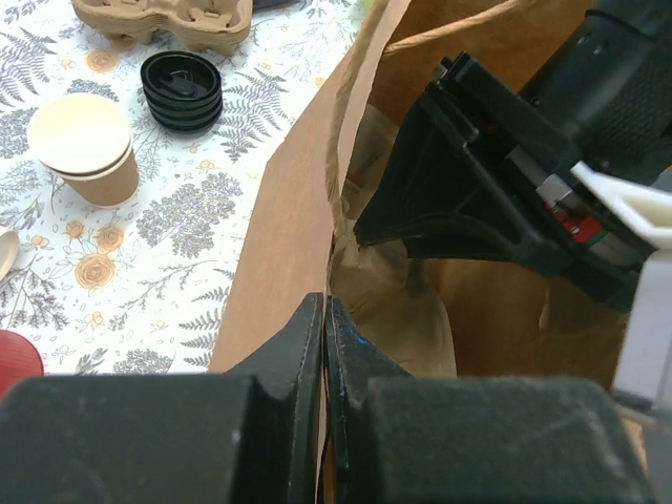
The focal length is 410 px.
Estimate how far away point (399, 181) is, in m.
0.195
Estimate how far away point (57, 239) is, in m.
0.448
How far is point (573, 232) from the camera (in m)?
0.121
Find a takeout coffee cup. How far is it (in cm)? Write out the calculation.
Position in the image: (80, 137)
Edges: (62, 178), (123, 110)
Apparent size = √((123 − 62)² + (178 − 110)²) = 91 px
True size ≈ 8.6 cm
Distance = focal length × true size ÷ apparent size = 410 × 8.6 ÷ 91 = 38.7 cm
